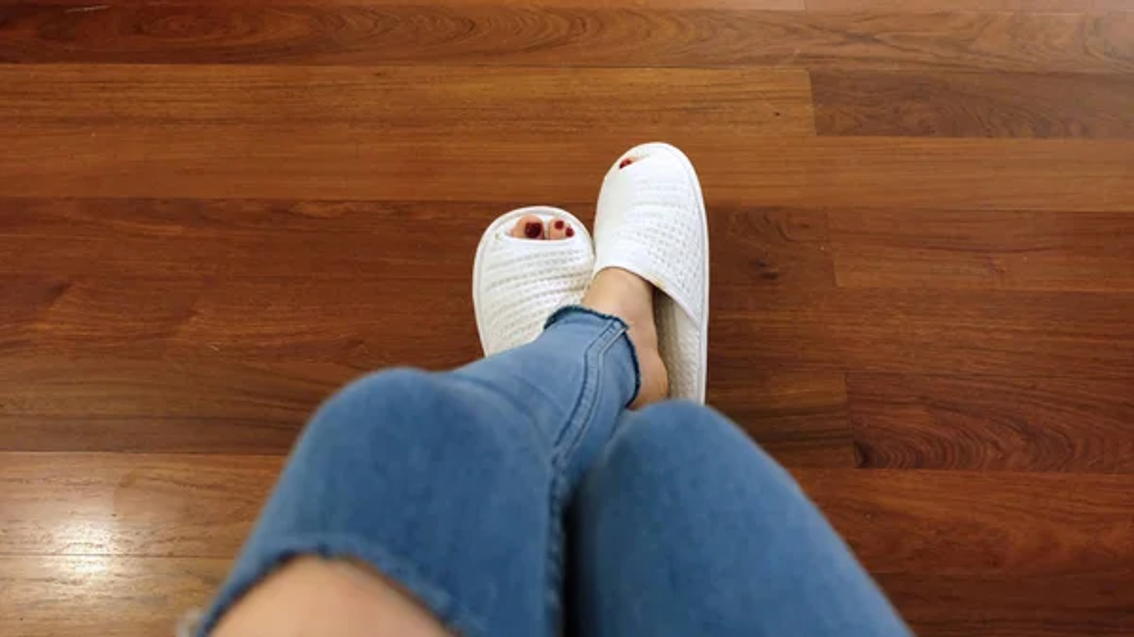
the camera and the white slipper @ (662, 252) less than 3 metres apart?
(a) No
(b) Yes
b
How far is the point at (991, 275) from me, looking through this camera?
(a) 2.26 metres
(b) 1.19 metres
b
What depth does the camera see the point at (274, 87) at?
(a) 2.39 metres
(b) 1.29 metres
b
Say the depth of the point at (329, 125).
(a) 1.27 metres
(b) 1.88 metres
a
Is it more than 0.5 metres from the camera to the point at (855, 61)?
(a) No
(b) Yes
b
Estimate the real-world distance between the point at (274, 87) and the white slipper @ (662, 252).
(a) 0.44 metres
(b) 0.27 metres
a
